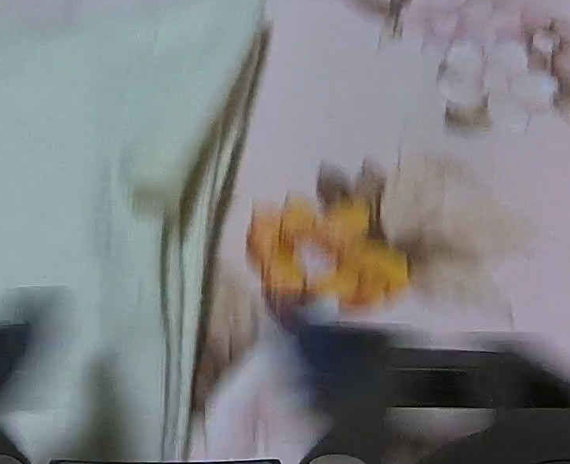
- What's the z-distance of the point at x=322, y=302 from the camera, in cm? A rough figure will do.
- Maybe 21 cm.
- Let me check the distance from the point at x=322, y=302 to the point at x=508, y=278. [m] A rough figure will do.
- Roughly 0.07 m.
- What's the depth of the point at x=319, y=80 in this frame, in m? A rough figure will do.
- It's roughly 0.28 m from the lens.
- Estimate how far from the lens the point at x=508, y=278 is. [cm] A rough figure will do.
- I'd say 20 cm.
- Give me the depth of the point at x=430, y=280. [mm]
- Its depth is about 210 mm.
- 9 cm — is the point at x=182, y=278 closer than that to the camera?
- nope
